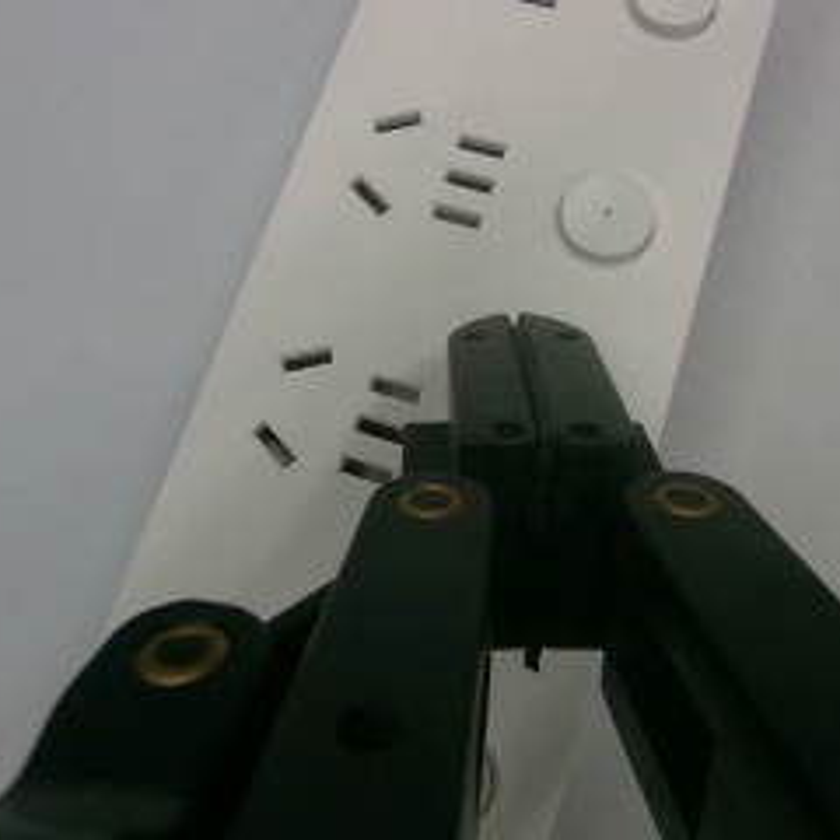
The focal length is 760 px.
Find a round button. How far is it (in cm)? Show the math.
Pixel: (607, 215)
Edge pixels: (561, 218), (656, 218)
Apparent size = 656 − 561 = 95 px
Physical size ≈ 1.5 cm
Depth = focal length × physical size ÷ apparent size = 760 × 1.5 ÷ 95 = 12.0 cm
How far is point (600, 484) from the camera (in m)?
0.081
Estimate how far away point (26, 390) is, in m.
0.149
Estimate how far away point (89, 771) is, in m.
0.050
